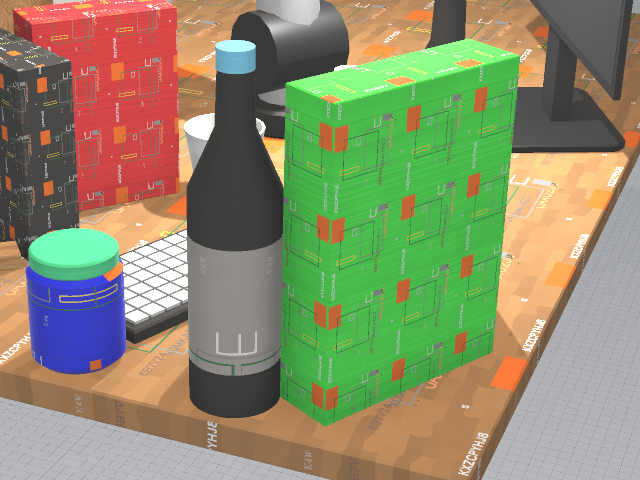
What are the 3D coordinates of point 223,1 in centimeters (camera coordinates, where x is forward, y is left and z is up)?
(223.4, 15.8, 39.0)

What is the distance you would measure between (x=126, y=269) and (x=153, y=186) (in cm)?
21.1

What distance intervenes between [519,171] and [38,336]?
0.67m

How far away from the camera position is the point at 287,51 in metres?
1.63

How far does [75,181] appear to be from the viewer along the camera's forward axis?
1.35 m

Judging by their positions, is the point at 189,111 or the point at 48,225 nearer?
the point at 48,225

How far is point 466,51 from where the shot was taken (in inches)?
43.40

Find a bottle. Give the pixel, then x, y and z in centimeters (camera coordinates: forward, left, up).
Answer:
(234, 252), at (104.2, 6.5, -1.0)

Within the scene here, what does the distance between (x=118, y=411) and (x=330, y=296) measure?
0.22 metres

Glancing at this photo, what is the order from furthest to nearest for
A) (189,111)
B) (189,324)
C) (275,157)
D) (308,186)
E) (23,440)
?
(23,440)
(189,111)
(275,157)
(189,324)
(308,186)

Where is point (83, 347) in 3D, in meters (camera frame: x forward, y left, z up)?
(1.144, 0.198, -0.090)

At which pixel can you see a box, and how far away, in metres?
[117,93], 1.432 metres

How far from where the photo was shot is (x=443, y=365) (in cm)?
117.3

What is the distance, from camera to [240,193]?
3.368 ft

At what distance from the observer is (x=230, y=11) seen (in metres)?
2.18

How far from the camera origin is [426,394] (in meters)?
1.15

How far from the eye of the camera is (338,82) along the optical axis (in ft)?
3.36

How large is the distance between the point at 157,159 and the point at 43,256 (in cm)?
37.7

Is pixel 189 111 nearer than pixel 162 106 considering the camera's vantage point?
No
